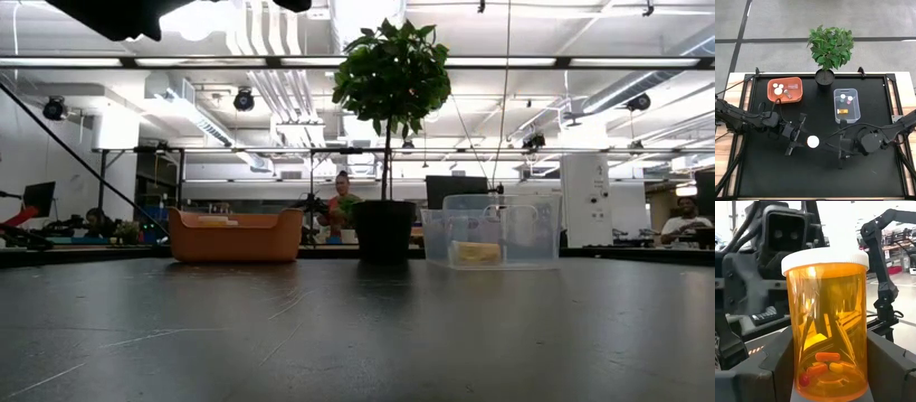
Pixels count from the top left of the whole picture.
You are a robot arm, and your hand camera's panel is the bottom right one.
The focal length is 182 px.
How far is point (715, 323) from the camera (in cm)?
49.3
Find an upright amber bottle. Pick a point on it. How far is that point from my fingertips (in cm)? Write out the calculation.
Where the fingertips would meet: pixel (828, 334), depth ~ 11.0 cm
Upright amber bottle: pixel (826, 324), depth ~ 8.0 cm
Ahead = object depth - fingertip depth = 8.0 - 11.0 = -3.0 cm
Right of the fingertips ~ -0.4 cm
Down from the fingertips ~ -1.0 cm
Total distance = sqrt(ahead**2 + right**2 + down**2) = sqrt((-3.0)**2 + (-0.4)**2 + (-1.0)**2) = 3.2 cm
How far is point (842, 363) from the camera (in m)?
0.080
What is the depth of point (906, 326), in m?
2.440
